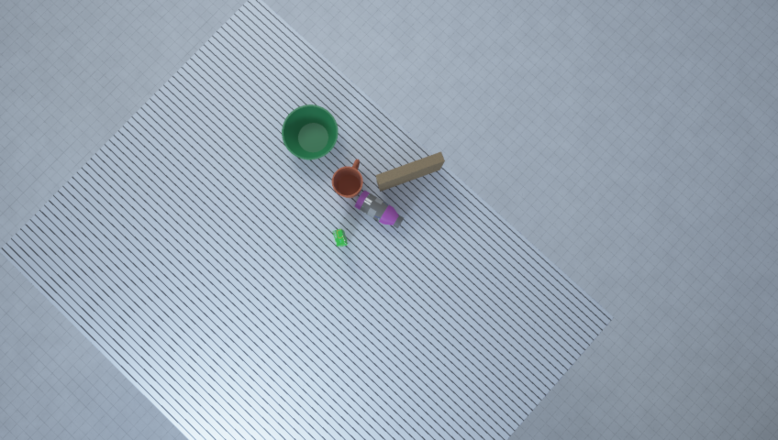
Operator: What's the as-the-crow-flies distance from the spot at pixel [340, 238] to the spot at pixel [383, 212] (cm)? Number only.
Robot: 12.0
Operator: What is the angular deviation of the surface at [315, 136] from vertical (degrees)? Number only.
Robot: 90
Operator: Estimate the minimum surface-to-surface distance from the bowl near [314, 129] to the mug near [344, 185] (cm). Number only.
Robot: 4.7
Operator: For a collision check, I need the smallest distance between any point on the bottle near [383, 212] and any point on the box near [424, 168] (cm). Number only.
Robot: 1.8
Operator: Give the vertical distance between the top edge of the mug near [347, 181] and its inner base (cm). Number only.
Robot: 6.0
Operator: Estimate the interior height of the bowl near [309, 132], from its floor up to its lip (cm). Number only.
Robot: 5.1
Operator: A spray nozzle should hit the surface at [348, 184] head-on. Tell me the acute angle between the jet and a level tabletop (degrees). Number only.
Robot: 90
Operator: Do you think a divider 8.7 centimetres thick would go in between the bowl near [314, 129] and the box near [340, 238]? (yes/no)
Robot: yes
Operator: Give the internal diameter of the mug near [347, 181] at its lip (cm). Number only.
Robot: 6.5
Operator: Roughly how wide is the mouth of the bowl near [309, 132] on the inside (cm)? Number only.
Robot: 12.4
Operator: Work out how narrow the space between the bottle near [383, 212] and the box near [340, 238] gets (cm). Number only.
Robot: 6.1
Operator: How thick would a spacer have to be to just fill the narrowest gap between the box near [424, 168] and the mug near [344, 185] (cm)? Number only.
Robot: 3.1
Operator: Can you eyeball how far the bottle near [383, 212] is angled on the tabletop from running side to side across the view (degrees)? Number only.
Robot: 31
